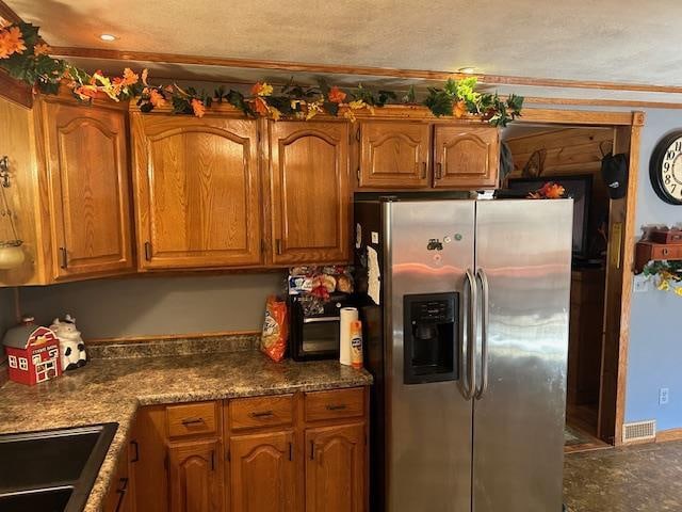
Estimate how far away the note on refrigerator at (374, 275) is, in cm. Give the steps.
Endpoints: (373, 248), (374, 302)
True span ≈ 25.7 cm
Span in pixels = √((374 - 373)² + (302 - 248)²) = 54 px
Focal length ≈ 500 px
Distance = focal length × true span / span in pixels = 500 × 25.7 / 54 = 238.0 cm
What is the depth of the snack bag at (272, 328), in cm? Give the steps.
Endpoints: (279, 297), (271, 359)
True span ≈ 32.8 cm
Span in pixels = √((279 - 271)² + (359 - 297)²) = 63 px
Distance = focal length × true span / span in pixels = 500 × 32.8 / 63 = 260.3 cm
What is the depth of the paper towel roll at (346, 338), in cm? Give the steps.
Endpoints: (348, 307), (348, 365)
True span ≈ 29.7 cm
Span in pixels = 365 - 307 = 58 px
Distance = focal length × true span / span in pixels = 500 × 29.7 / 58 = 256.0 cm
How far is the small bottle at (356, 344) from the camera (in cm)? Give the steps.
Endpoints: (357, 319), (356, 368)
True span ≈ 24.4 cm
Span in pixels = √((357 - 356)² + (368 - 319)²) = 49 px
Distance = focal length × true span / span in pixels = 500 × 24.4 / 49 = 249.0 cm
